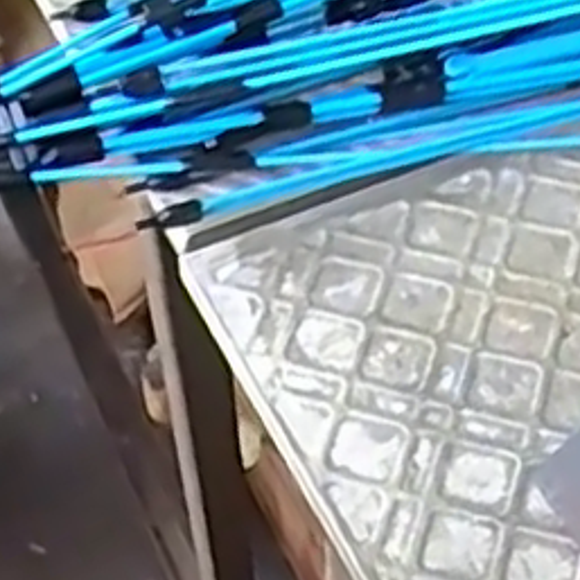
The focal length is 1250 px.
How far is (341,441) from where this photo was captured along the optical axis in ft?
1.072

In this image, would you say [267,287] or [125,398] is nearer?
[267,287]

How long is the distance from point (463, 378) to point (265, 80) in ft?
0.346

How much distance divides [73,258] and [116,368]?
0.112 metres

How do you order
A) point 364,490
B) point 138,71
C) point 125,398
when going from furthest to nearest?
point 125,398, point 138,71, point 364,490

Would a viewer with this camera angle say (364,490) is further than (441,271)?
No

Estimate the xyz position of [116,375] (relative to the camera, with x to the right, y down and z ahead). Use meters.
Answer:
(-0.161, 0.080, 1.181)

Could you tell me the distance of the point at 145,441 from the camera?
1146 millimetres

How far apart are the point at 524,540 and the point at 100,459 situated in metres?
0.899

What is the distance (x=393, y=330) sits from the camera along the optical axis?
350mm

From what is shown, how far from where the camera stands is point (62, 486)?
1186 mm

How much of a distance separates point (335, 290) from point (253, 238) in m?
0.031

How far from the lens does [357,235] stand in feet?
1.223

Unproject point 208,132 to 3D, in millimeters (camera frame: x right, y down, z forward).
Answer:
(-24, -46, 370)

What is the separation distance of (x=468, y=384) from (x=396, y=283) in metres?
0.040

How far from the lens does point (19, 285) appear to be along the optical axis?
1364mm

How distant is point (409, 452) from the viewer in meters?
0.324

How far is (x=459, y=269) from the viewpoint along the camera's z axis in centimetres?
36.3

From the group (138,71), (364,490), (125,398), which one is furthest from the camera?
(125,398)

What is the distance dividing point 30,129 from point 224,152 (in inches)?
2.19

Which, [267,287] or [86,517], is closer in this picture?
[267,287]

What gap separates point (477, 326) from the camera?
350mm

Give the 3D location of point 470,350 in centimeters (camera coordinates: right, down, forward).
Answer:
(5.0, 1.7, 34.5)
